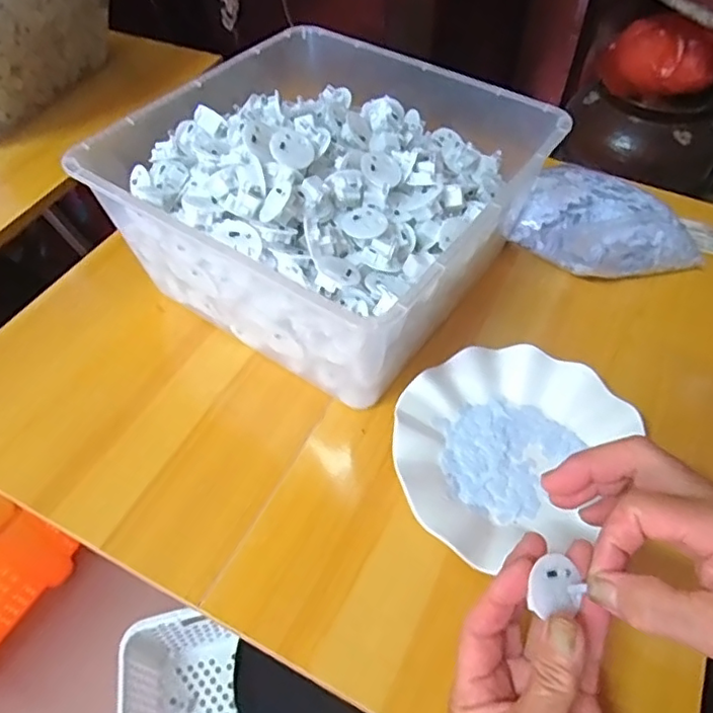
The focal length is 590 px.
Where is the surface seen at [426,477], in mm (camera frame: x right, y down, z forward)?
(50, 86, 420)

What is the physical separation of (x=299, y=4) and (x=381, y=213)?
522mm

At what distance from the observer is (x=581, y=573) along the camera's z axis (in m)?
0.31

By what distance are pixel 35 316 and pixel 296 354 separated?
0.824 ft

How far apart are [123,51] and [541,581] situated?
0.92m

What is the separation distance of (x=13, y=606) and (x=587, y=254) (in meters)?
0.87

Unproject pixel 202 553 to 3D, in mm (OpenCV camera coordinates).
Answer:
(-105, 134, 406)

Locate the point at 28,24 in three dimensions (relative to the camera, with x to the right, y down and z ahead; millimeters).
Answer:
(-362, -367, 649)

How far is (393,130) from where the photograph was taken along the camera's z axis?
47.8 cm

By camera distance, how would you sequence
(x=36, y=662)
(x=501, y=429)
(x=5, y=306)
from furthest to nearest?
(x=5, y=306) > (x=36, y=662) > (x=501, y=429)

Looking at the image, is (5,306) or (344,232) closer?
(344,232)

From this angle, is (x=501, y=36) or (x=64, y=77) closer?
(x=64, y=77)

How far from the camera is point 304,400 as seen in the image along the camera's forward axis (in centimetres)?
47.5

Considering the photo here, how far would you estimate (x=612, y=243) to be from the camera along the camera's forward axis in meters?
0.54

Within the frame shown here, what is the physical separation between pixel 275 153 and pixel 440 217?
5.11 inches

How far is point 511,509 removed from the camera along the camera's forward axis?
41.7 centimetres

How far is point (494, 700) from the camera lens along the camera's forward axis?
300 millimetres

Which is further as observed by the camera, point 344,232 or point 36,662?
point 36,662

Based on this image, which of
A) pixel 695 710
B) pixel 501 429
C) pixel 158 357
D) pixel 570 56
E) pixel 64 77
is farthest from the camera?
pixel 570 56

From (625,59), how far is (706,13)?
0.619ft

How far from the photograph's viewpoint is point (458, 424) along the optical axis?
0.46m

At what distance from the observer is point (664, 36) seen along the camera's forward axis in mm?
986

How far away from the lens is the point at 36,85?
28.52 inches
